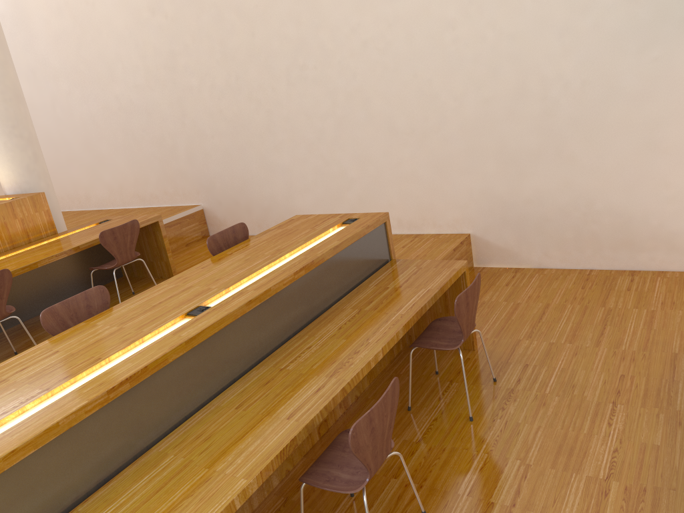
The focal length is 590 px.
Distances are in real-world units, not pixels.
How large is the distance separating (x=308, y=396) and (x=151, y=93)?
5.18 metres

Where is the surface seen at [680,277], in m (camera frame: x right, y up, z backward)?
(2.47, -0.15, -4.33)

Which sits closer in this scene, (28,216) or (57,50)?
(28,216)

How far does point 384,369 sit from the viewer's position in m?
3.79

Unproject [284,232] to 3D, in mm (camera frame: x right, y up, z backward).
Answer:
(-377, 155, -3866)

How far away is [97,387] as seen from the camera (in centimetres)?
214

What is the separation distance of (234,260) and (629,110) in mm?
3005

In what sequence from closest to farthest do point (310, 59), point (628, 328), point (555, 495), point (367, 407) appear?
point (555, 495)
point (367, 407)
point (628, 328)
point (310, 59)

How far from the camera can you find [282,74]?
5.63 m

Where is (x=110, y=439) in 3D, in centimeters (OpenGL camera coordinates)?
(-84, -66, -214)

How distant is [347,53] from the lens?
521 cm

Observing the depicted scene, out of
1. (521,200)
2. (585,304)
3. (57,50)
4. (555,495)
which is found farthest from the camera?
(57,50)

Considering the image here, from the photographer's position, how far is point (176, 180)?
270 inches

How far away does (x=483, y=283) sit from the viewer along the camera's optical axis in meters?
4.88

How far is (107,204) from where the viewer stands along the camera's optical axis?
766 cm

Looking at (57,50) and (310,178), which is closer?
(310,178)

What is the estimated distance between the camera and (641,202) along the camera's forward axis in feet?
14.5

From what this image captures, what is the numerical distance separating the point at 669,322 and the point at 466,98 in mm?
2277

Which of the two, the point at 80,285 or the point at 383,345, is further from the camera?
the point at 80,285

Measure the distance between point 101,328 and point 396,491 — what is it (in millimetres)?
1545

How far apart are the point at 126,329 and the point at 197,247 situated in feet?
12.6

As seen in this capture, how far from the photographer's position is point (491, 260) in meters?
5.19

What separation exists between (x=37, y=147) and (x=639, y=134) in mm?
5208
